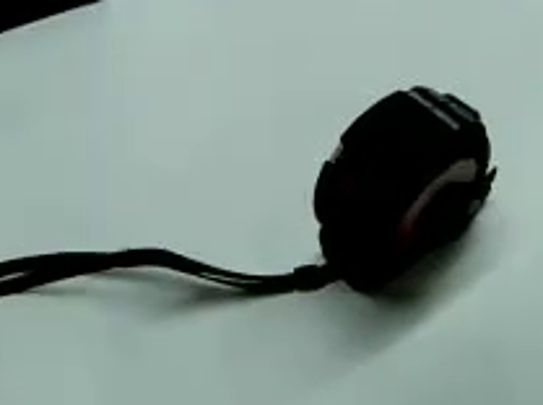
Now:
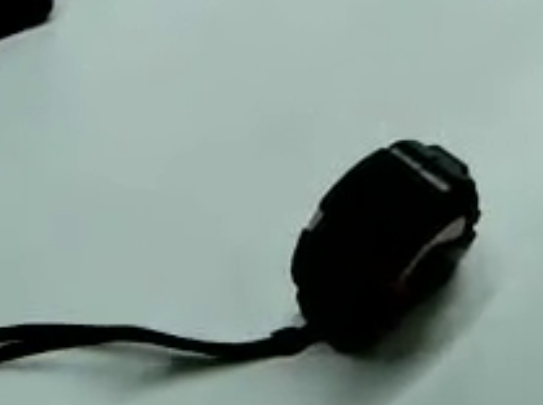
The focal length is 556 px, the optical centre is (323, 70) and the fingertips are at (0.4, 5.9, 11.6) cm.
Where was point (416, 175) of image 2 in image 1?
[429, 113]
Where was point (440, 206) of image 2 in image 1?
[450, 144]
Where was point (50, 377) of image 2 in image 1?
[73, 304]
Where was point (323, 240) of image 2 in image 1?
[342, 172]
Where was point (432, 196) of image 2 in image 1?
[443, 133]
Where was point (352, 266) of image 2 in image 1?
[369, 201]
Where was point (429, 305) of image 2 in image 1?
[447, 254]
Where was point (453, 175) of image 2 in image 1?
[463, 117]
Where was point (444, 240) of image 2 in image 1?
[454, 180]
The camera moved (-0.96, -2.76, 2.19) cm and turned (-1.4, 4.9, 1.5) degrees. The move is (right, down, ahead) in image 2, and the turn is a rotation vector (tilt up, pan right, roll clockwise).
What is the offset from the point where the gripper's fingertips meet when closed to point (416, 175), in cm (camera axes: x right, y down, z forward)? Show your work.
Match in image 1: (429, 113)
Lens distortion: small
With the camera's turn undone = (429, 113) rotated by (1.4, -4.9, -1.5) degrees = (381, 97)
Disparity in y = 97 - 175 = -78 px
Pixels from centre = 97 - 70 = 27 px
Depth = (focal length × move down - pixels from centre × move ahead) / disparity = (556 × (-2.76) - 27 × 2.19) / (-78) = (-1534.56 - 59.13) / (-78) = -1593.69 / (-78) = 20.4 cm
Right of the camera = (x - centre x) × depth / focal length = (416 - 323) × 20.4 / 556 = 3.4 cm
Down from the camera = (y - centre y) × depth / focal length = (175 - 70) × 20.4 / 556 = 3.9 cm
Offset = (right, down, depth) - fingertips = (3.4, 3.9, 20.4) - (0.4, 5.9, 11.6) = (3.0, -2.0, 8.8) cm
Between the fingers? no
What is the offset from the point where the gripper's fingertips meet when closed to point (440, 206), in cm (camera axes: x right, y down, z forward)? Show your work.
Match in image 1: (450, 144)
Lens distortion: small
With the camera's turn undone = (450, 144) rotated by (1.4, -4.9, -1.5) degrees = (402, 126)
Disparity in y = 126 - 206 = -80 px
Pixels from centre = 126 - 70 = 56 px
Depth = (focal length × move down - pixels from centre × move ahead) / disparity = (556 × (-2.76) - 56 × 2.19) / (-80) = (-1534.56 - 122.64) / (-80) = -1657.2 / (-80) = 20.7 cm
Right of the camera ≈ 4.5 cm
Down from the camera ≈ 5.2 cm
Offset = (right, down, depth) - fingertips = (4.5, 5.2, 20.7) - (0.4, 5.9, 11.6) = (4.1, -0.7, 9.1) cm
Between the fingers? no
